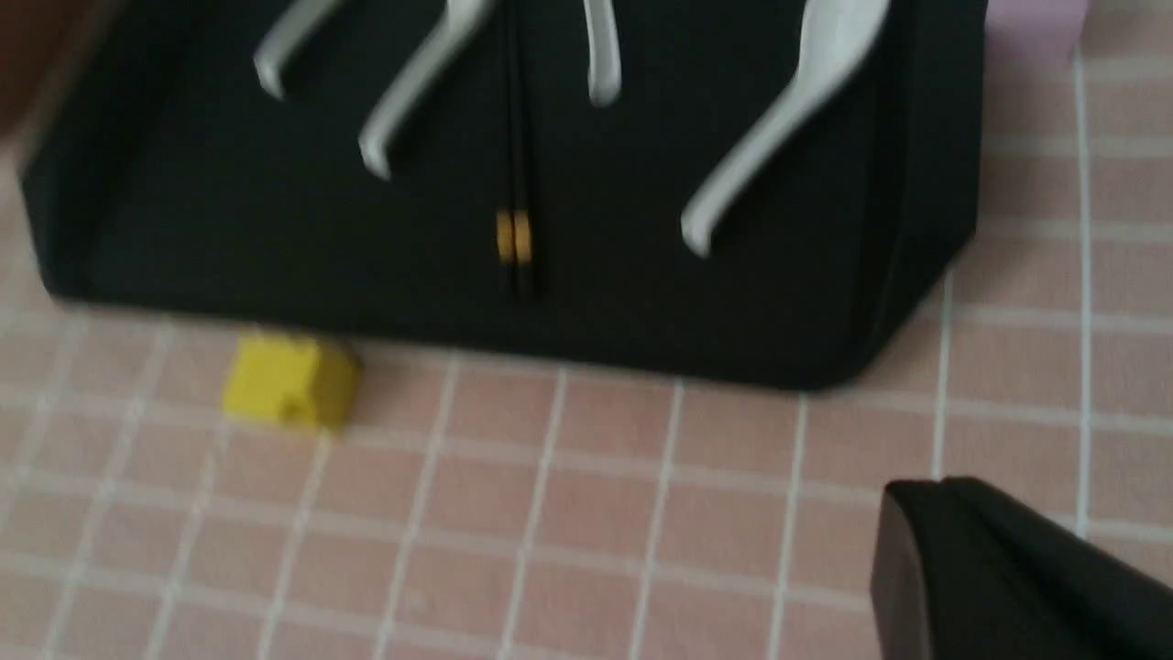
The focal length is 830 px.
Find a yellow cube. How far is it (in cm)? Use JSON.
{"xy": [289, 379], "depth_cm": 34.6}
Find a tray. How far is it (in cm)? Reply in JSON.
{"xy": [230, 230], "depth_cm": 41.2}
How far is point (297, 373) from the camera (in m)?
0.347
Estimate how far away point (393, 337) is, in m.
0.373
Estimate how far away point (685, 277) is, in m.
0.350
